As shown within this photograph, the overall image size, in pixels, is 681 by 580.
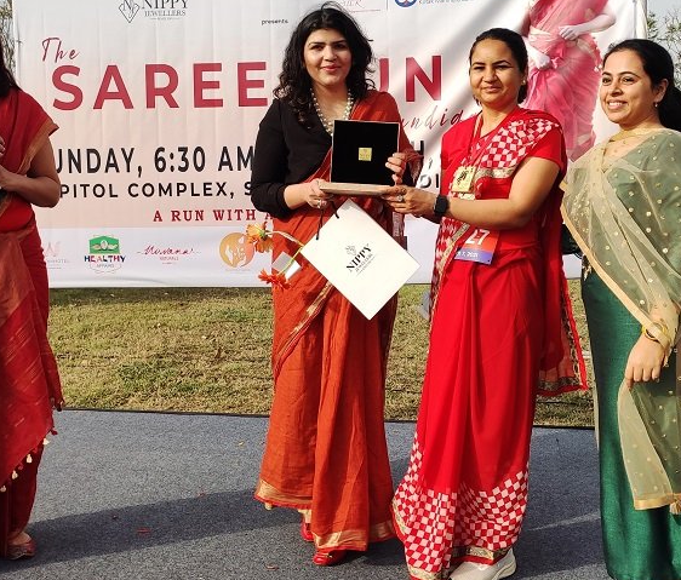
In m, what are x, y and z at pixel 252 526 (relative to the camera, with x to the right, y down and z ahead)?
(-0.29, 0.78, 3.05)

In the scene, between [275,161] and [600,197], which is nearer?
[600,197]

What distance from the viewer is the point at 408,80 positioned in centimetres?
537

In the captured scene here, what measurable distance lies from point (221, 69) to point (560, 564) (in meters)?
3.64

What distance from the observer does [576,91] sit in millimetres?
5213

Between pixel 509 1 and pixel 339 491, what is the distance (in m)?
3.47

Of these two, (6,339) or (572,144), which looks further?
(572,144)

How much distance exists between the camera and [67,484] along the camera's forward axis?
11.3 ft

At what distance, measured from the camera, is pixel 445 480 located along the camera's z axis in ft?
8.30

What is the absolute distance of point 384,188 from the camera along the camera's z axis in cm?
245

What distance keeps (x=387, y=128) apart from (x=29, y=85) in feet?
11.9

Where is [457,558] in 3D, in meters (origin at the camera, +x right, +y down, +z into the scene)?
(0.33, 0.77, 2.65)

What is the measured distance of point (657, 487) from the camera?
2168 millimetres

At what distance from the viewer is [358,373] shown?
2743mm

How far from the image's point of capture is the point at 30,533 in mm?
2990

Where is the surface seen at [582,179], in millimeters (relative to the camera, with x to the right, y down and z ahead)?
(582, -265, 2265)

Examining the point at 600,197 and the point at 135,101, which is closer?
the point at 600,197

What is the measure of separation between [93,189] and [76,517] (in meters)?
2.83

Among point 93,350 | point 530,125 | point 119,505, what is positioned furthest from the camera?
point 93,350

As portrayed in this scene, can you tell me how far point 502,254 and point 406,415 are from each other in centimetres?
241

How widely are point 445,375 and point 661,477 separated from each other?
621mm

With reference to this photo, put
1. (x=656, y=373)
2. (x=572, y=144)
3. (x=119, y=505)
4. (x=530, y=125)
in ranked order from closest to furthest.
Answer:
1. (x=656, y=373)
2. (x=530, y=125)
3. (x=119, y=505)
4. (x=572, y=144)

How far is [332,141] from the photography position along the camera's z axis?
2569mm
